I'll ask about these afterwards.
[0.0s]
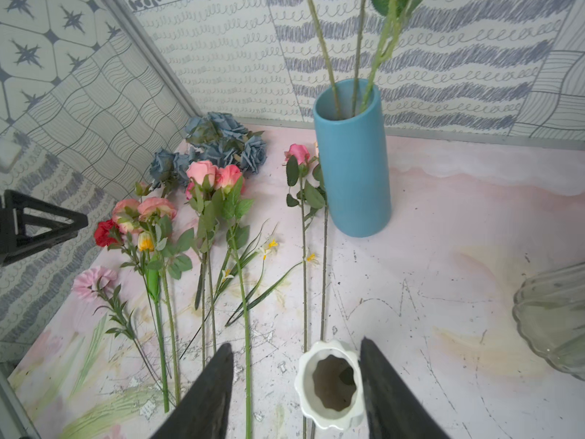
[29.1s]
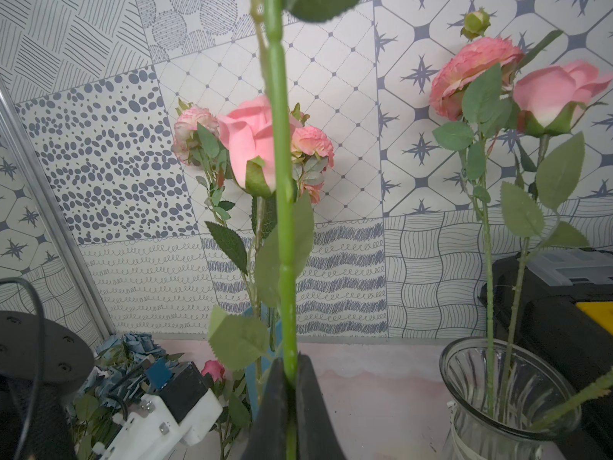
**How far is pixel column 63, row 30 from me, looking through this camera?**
About 47.1 cm

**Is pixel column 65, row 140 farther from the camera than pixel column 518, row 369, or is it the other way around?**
Pixel column 65, row 140

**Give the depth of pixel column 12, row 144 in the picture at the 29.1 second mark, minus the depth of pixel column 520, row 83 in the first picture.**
17.5 cm

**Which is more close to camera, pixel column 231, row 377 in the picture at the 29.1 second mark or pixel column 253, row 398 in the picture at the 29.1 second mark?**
Pixel column 253, row 398 in the picture at the 29.1 second mark

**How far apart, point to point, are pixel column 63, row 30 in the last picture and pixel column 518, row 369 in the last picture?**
About 88.6 cm

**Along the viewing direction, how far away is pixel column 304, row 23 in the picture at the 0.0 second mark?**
About 43.1 cm

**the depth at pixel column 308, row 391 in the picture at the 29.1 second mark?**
About 7.7 cm

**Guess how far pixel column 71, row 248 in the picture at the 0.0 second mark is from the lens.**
About 59.5 cm

